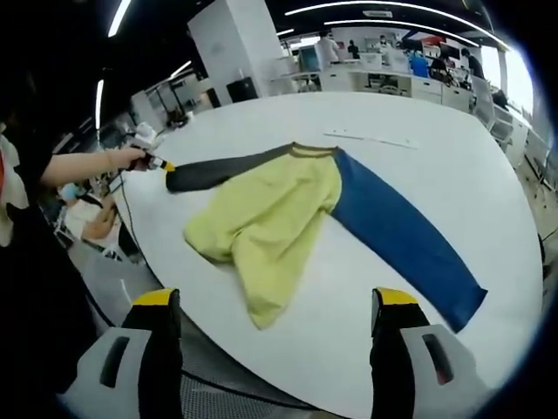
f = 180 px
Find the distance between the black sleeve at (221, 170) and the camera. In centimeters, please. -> About 52.1 centimeters from the camera.
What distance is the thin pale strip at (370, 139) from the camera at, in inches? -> Approximately 17.6 inches.
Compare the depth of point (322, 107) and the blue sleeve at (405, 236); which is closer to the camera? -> I'd say the blue sleeve at (405, 236).
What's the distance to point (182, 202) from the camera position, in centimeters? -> About 48.3 centimeters from the camera.
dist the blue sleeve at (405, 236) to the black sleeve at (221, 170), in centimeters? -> Around 48.7 centimeters.
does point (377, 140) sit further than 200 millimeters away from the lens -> Yes
